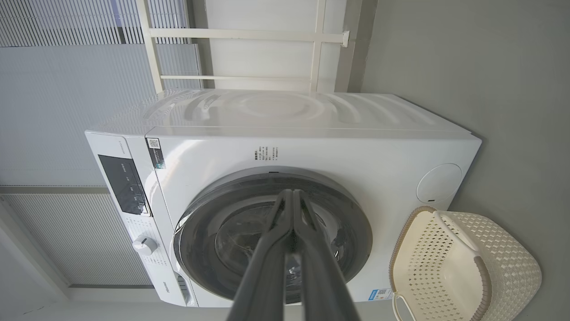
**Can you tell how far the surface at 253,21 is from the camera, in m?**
0.88

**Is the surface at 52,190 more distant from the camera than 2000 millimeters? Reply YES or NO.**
NO

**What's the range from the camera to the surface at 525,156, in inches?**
14

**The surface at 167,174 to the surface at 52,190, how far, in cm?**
126

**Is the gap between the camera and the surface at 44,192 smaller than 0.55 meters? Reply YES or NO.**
NO

